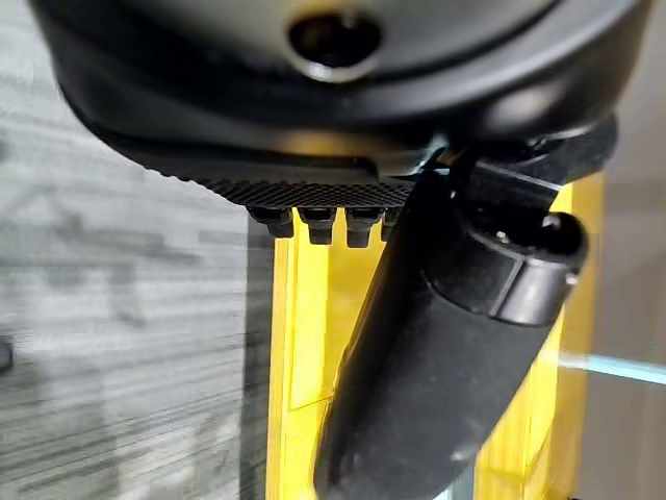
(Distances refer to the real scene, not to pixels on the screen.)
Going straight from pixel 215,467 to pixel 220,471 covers 17 millimeters.
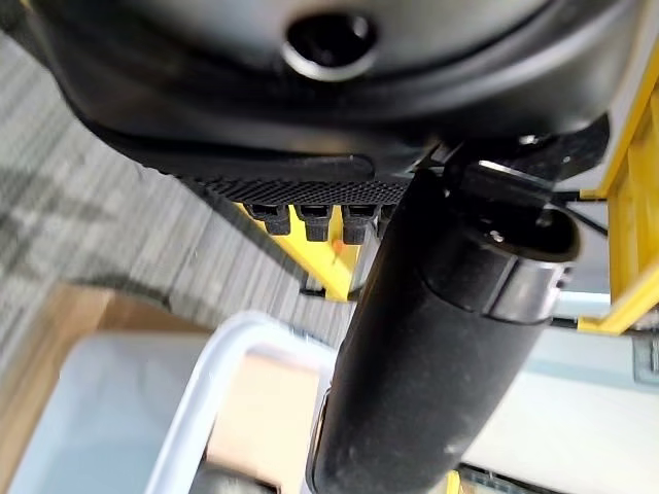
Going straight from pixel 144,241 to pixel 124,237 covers 41 millimeters.
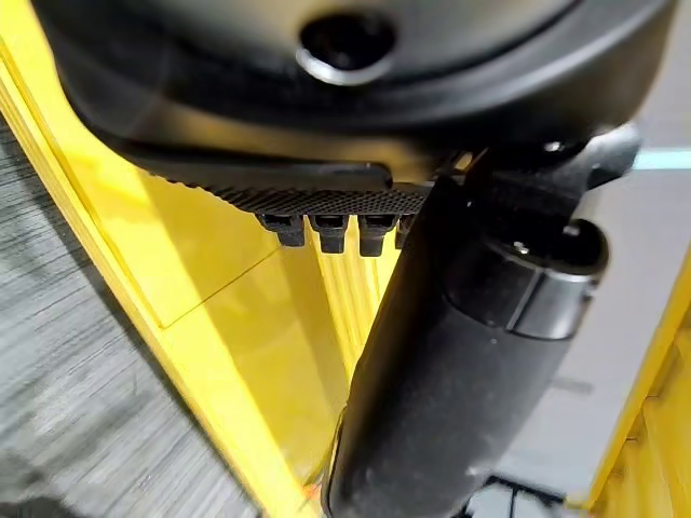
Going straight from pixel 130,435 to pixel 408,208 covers 865 millimeters.
